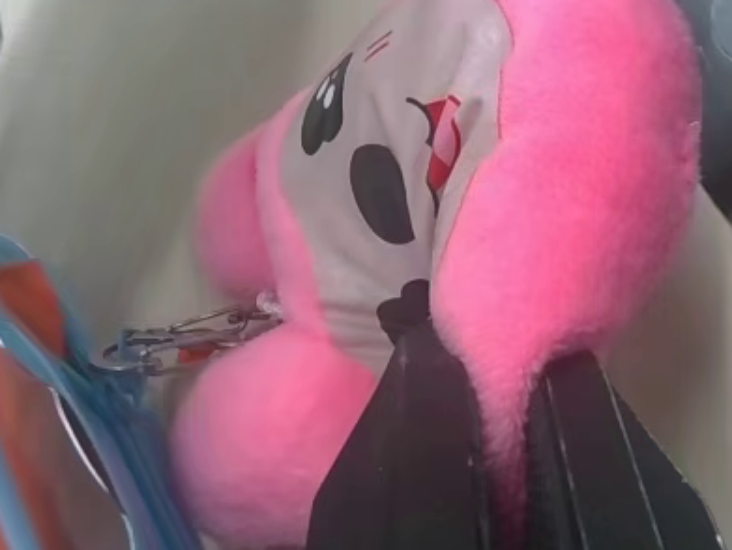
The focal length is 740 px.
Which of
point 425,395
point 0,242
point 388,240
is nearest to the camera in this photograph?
point 425,395

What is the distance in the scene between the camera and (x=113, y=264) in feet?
0.540

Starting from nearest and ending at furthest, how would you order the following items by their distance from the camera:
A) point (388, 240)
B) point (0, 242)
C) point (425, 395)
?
point (425, 395), point (388, 240), point (0, 242)

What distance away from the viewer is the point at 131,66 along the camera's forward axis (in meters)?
0.192

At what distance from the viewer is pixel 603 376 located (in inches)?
2.78

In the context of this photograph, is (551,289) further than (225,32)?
No

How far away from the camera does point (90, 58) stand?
19.7 centimetres

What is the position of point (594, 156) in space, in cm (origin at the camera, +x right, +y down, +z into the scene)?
(2.6, -1.3, 8.2)

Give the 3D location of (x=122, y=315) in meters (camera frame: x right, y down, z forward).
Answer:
(-0.050, 0.008, 0.157)

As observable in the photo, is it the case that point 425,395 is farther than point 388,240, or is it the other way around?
point 388,240

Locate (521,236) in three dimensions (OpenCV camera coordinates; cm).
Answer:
(1.7, -0.4, 7.9)

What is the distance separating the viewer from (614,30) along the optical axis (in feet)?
0.288

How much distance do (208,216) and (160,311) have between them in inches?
0.86

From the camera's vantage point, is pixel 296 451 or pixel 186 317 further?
pixel 186 317

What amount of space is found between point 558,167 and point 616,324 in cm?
1.9

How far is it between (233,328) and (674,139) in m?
0.086

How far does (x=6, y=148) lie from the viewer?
18.9cm

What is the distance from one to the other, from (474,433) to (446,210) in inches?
1.31

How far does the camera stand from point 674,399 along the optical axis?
0.120 metres

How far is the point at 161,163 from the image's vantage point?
17.5 cm

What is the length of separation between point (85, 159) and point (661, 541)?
0.160m

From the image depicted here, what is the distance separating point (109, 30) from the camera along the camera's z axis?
200 mm

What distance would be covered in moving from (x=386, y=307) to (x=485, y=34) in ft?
0.126
